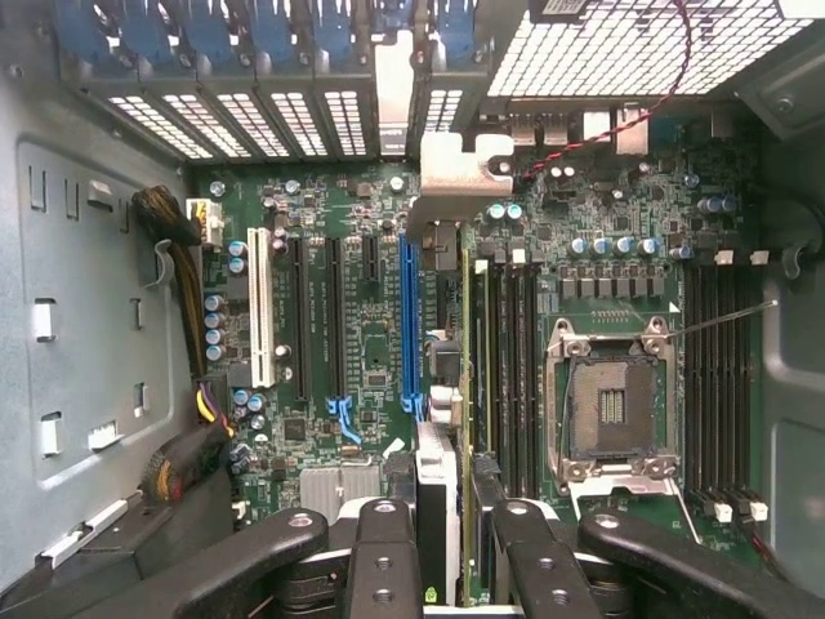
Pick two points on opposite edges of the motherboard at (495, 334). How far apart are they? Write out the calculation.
True size ≈ 31.6 cm
Opposite edges: (208, 327), (758, 341)
Apparent size = √((758 − 208)² + (341 − 327)²) = 550 px
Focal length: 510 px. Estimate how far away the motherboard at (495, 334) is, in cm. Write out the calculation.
Distance = focal length × true size ÷ apparent size = 510 × 31.6 ÷ 550 = 29.3 cm
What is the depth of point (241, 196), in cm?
28.3
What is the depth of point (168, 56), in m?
0.17
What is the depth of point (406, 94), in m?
0.20
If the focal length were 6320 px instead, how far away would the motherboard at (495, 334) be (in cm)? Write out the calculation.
Distance = focal length × true size ÷ apparent size = 6320 × 31.6 ÷ 550 = 363.1 cm
